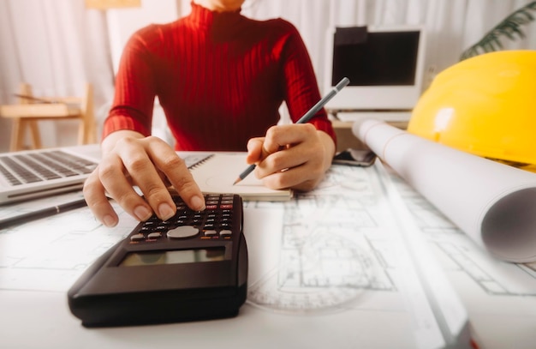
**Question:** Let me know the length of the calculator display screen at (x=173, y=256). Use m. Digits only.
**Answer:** 0.059

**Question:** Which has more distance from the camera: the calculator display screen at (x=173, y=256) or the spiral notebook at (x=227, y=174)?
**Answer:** spiral notebook

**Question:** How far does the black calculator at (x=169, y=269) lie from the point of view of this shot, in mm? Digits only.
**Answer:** 181

